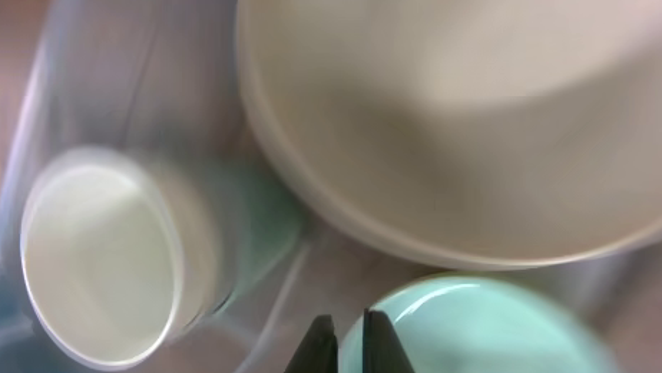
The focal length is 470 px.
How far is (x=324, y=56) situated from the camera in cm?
21.3

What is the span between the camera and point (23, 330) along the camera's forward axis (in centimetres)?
38.3

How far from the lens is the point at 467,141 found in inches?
8.51

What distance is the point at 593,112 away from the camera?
0.652ft

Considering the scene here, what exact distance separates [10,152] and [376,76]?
12.45 inches

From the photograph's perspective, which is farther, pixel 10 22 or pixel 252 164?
pixel 10 22

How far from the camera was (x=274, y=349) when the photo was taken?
0.305 metres

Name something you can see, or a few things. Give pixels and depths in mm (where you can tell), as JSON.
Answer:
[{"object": "cup", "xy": [101, 257], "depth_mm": 189}, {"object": "teal bowl", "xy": [486, 357]}]

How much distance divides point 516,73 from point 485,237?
8.3 centimetres

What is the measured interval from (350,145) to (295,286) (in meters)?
0.125

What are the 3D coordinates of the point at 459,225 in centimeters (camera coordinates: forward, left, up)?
(19.0, -5.2, -1.6)

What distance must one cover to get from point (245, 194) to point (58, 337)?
0.140 metres

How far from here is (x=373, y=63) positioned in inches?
8.80

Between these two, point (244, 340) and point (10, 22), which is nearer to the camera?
point (244, 340)

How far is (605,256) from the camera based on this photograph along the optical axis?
0.767 ft

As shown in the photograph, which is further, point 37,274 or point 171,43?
point 171,43

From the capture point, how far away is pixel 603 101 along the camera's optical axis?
0.198 metres

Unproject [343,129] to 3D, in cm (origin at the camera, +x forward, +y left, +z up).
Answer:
(20.6, -0.6, 2.5)
